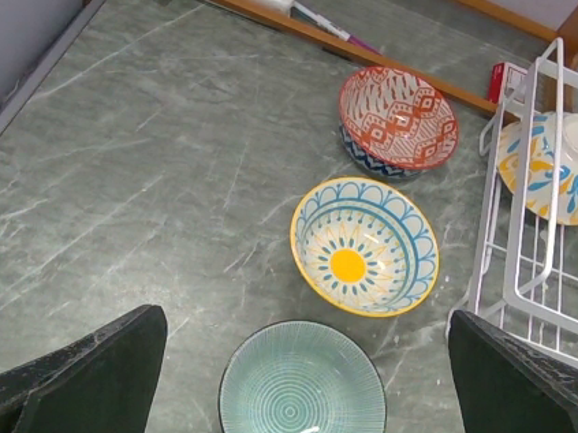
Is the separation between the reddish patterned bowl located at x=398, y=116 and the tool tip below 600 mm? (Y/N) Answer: Y.
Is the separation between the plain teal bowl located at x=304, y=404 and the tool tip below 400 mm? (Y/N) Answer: Y.
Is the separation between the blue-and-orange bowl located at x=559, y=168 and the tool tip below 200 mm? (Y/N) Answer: N.
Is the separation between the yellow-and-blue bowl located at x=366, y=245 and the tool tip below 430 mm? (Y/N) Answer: Y.
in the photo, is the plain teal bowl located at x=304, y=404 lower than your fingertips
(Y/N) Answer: Y.
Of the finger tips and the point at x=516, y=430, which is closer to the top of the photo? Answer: The finger tips.
